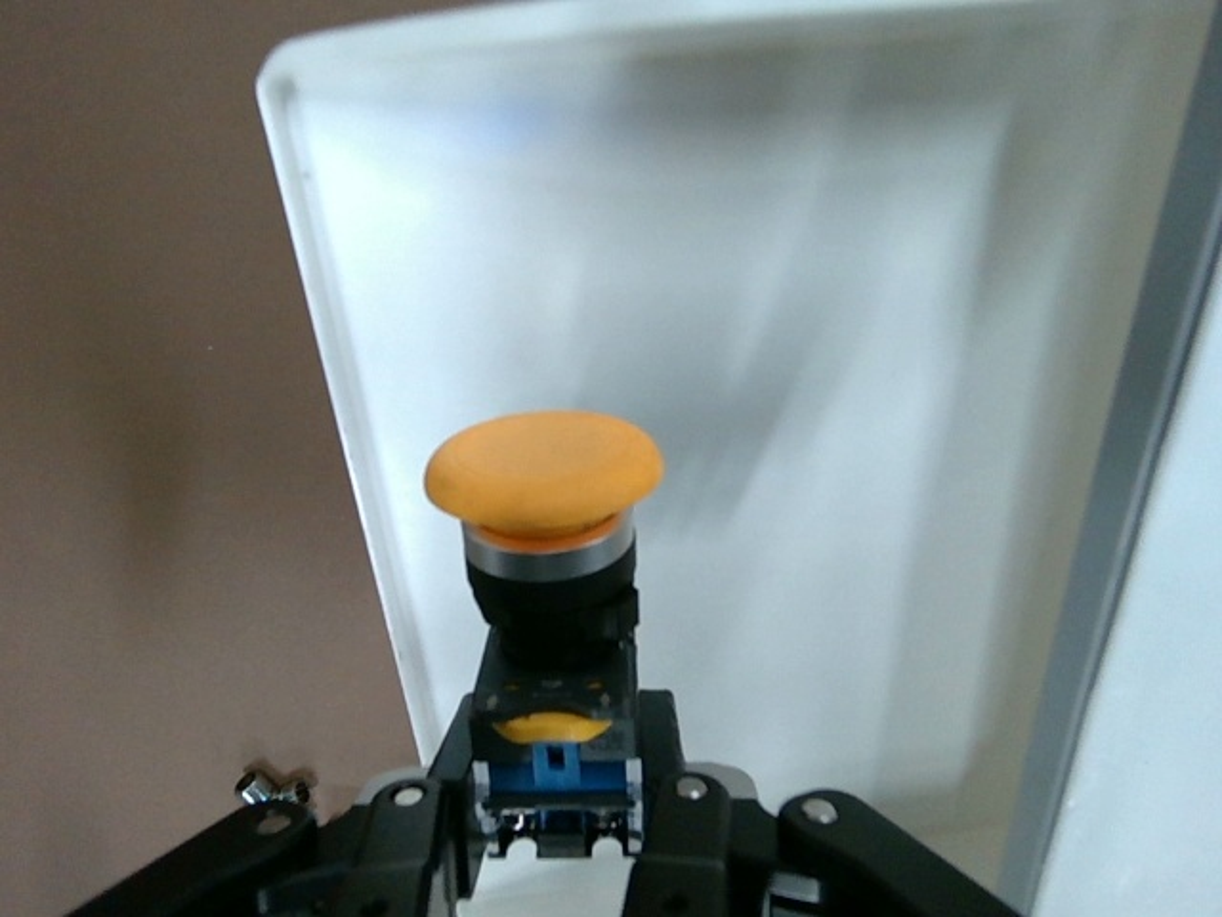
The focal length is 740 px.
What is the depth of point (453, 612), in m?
0.239
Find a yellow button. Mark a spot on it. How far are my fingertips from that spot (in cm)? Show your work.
Where the fingertips would meet: pixel (566, 730), depth ≈ 16.4 cm
Yellow button: pixel (545, 472), depth ≈ 12.0 cm
Ahead = object depth - fingertip depth = 12.0 - 16.4 = -4.4 cm
Right of the fingertips ≈ -0.1 cm
Down from the fingertips ≈ -5.8 cm
Total distance = sqrt(ahead^2 + right^2 + down^2) = sqrt((-4.4)^2 + (-0.1)^2 + (-5.8)^2) = 7.3 cm
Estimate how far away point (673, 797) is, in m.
0.114
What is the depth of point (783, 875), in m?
0.104
